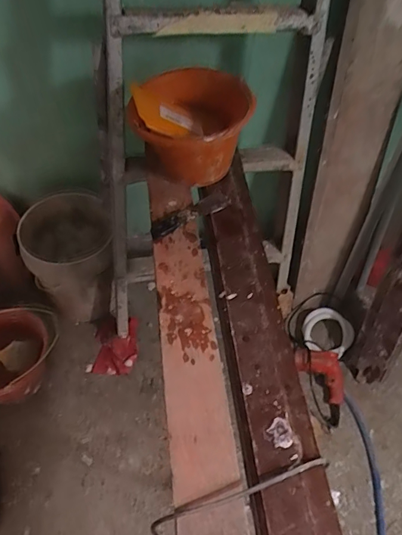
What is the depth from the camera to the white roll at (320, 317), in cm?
151.9
